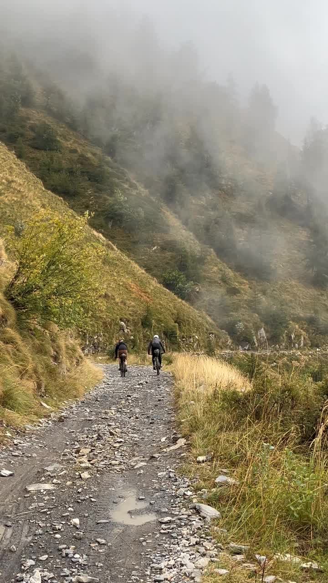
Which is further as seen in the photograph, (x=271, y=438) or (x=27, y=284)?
(x=27, y=284)

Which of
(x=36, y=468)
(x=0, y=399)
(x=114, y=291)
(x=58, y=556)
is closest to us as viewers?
(x=58, y=556)

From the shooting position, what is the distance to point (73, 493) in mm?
5363

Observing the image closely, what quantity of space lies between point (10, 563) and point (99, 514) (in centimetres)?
129

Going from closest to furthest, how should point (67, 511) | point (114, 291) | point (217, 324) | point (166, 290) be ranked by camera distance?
1. point (67, 511)
2. point (114, 291)
3. point (166, 290)
4. point (217, 324)

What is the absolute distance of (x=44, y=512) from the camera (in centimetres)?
475

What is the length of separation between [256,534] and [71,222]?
1245 cm

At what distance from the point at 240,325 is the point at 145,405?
6926cm

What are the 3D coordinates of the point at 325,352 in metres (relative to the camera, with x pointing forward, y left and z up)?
(71.75, -31.47, -11.88)

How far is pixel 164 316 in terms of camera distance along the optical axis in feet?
162

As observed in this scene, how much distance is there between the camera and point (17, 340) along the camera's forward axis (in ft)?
39.4

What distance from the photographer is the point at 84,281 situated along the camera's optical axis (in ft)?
45.8

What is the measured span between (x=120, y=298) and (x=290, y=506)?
42.4 meters

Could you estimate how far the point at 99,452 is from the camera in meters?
7.25

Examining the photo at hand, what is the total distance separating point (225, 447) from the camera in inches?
244

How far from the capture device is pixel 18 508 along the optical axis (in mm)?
4871

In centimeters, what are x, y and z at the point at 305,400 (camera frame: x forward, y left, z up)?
(729, -282, -216)

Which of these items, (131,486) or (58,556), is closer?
(58,556)

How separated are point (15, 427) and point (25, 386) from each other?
7.23 ft

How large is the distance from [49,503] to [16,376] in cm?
605

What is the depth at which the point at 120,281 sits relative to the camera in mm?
49531

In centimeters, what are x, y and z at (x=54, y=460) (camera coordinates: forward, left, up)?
(685, 203, -315)

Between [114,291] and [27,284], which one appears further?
[114,291]
